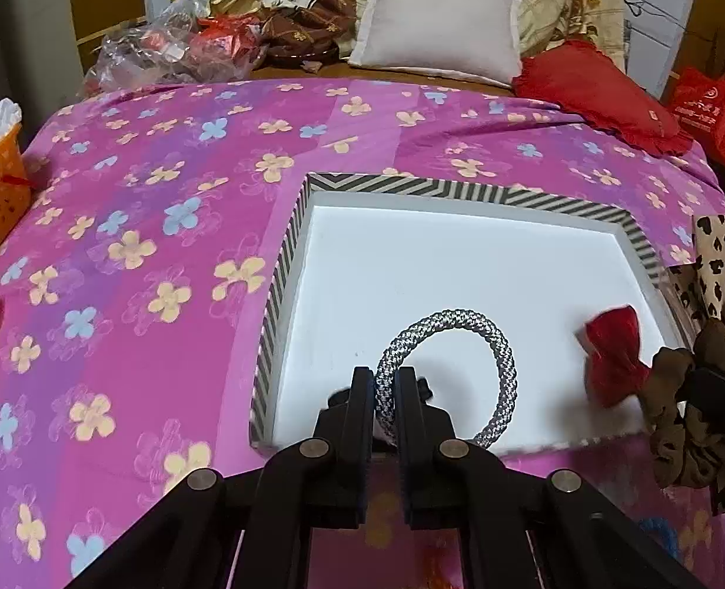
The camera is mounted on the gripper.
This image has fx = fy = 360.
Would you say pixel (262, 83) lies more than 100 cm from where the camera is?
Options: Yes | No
No
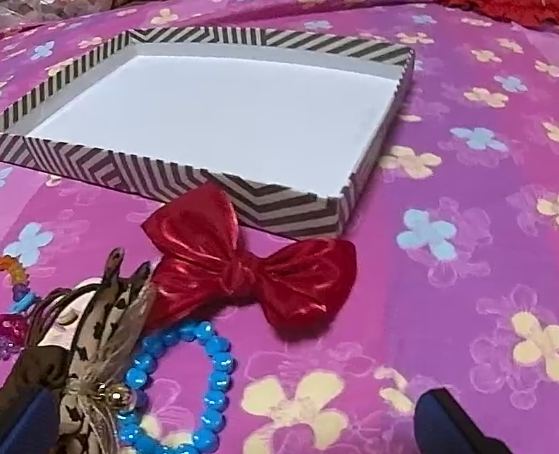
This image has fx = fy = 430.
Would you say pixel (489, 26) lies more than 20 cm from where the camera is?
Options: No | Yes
Yes
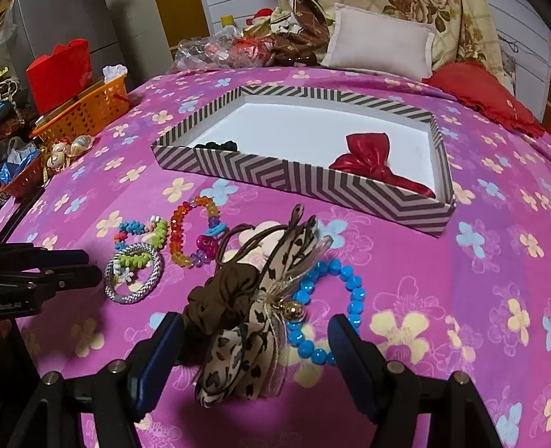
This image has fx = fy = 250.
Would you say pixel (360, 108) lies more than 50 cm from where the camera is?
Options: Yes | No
No
